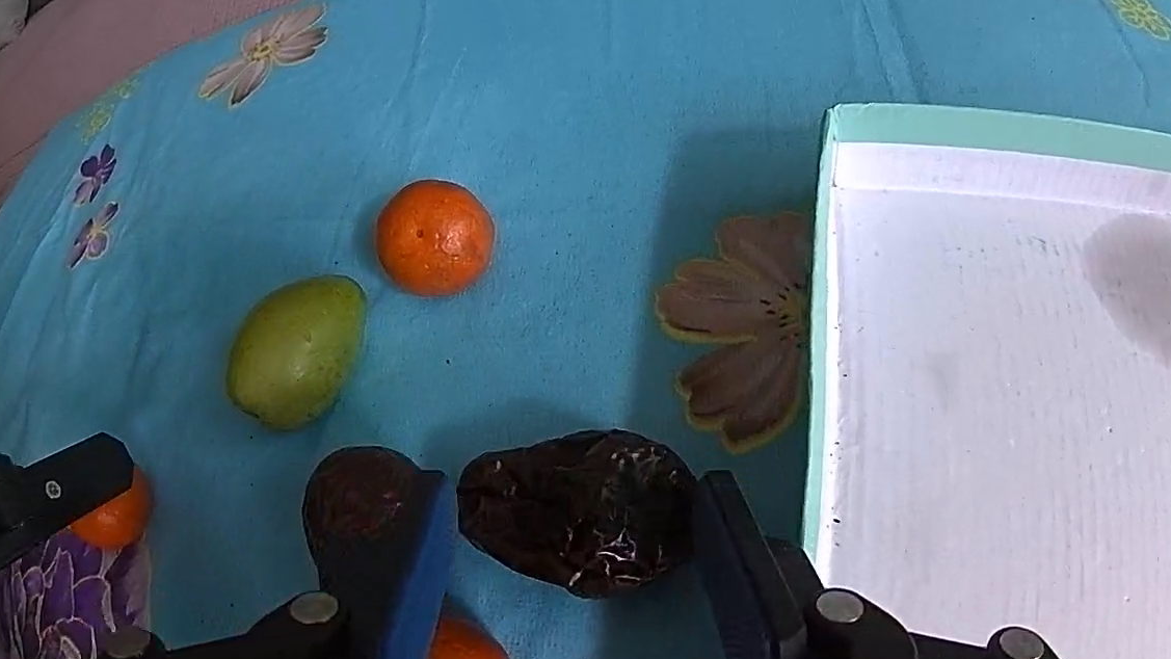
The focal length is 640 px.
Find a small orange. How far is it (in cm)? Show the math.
Location: (435, 235)
Endpoints: (375, 238), (494, 238)
Size in the image = 494 − 375 = 119 px
True size ≈ 3.5 cm
Depth = focal length × true size ÷ size in the image = 640 × 3.5 ÷ 119 = 18.8 cm
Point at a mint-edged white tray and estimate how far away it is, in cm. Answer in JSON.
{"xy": [1105, 404], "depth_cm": 11.9}
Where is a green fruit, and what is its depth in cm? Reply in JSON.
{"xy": [297, 343], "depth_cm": 16.8}
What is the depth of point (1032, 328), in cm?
13.4
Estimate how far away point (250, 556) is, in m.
0.17
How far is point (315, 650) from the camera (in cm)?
6.6
